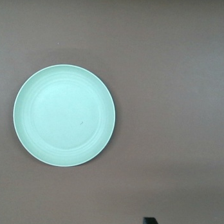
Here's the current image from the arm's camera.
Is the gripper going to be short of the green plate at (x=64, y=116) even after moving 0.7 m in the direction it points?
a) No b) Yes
a)
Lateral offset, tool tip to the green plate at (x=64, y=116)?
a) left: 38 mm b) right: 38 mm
a)
